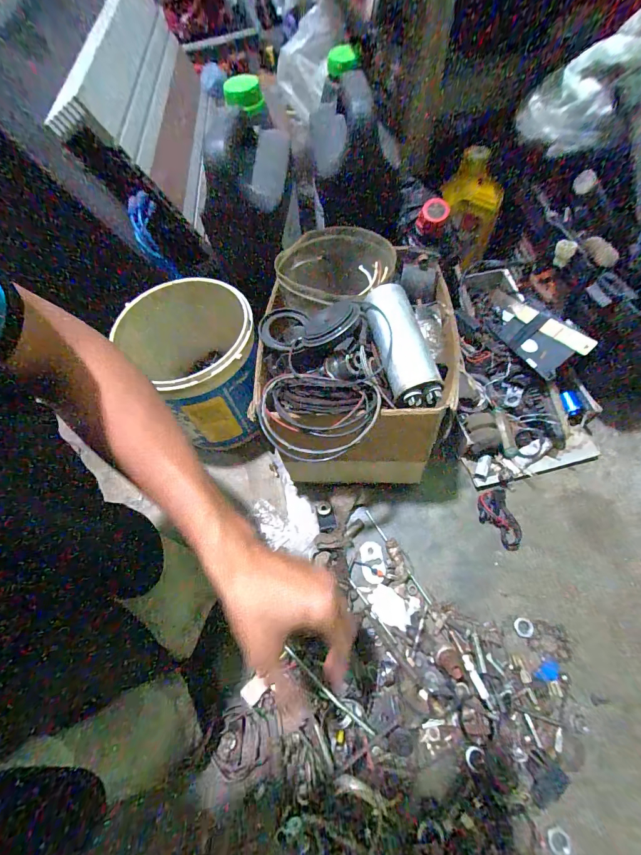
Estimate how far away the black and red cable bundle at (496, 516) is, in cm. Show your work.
Edges: (487, 490), (512, 551)
True size ≈ 9.0 cm
Apparent size = √((512 − 487)² + (551 − 490)²) = 66 px
Focal length ≈ 350 px
Depth = focal length × true size ÷ apparent size = 350 × 9.0 ÷ 66 = 47.7 cm
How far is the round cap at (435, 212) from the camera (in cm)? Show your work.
Edges: (420, 211), (450, 211)
True size ≈ 3.9 cm
Apparent size = 450 − 420 = 30 px
Depth = focal length × true size ÷ apparent size = 350 × 3.9 ÷ 30 = 45.5 cm
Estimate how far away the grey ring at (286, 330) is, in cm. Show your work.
Edges: (259, 324), (306, 324)
True size ≈ 5.7 cm
Apparent size = 306 − 259 = 47 px
Depth = focal length × true size ÷ apparent size = 350 × 5.7 ÷ 47 = 42.4 cm
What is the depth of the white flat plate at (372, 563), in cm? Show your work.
Edges: (369, 541), (375, 584)
True size ≈ 6.0 cm
Apparent size = √((375 − 369)² + (584 − 541)²) = 43 px
Depth = focal length × true size ÷ apparent size = 350 × 6.0 ÷ 43 = 48.8 cm
